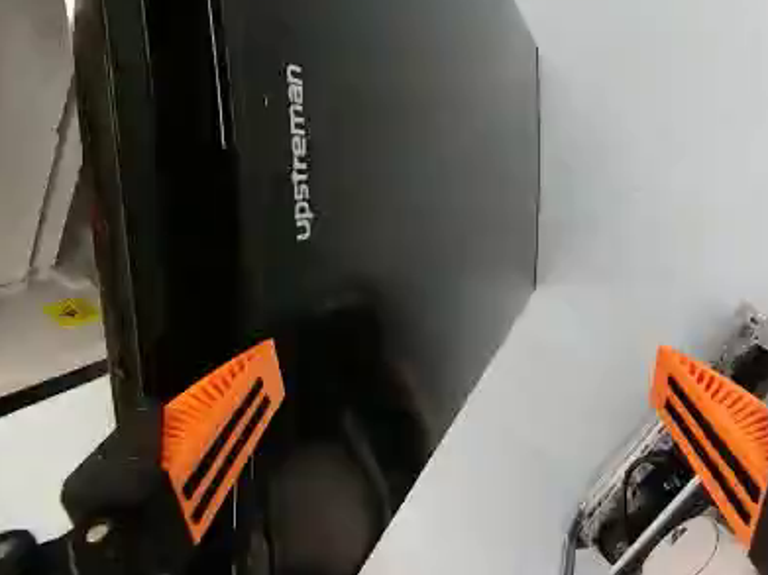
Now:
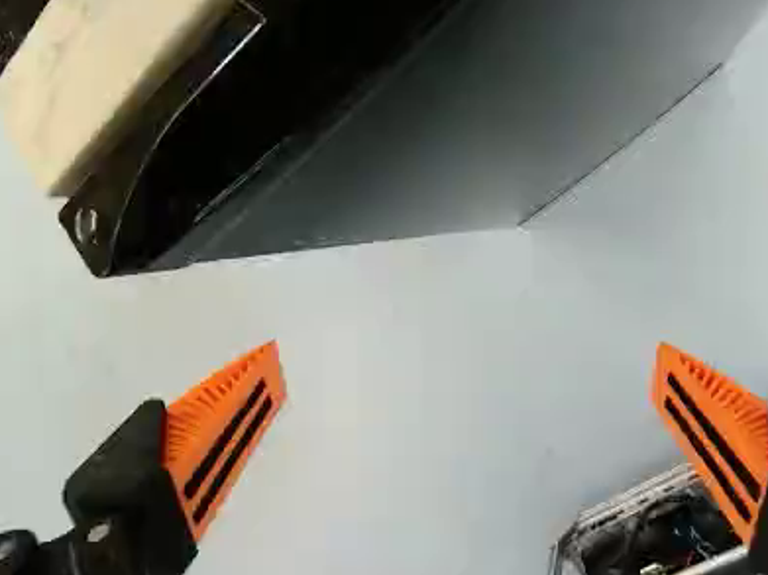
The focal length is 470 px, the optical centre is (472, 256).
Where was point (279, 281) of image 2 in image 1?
hidden
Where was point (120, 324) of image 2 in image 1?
hidden
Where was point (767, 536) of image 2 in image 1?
on the gripper
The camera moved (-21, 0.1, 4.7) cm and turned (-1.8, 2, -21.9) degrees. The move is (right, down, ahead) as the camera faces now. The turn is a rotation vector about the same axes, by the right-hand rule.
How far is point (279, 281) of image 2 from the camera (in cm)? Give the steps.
Same point in image 1: hidden, so can't triangulate
Estimated depth ≈ 109.0 cm
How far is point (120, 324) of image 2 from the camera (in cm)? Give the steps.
Same point in image 1: hidden, so can't triangulate
Estimated depth ≈ 123.7 cm
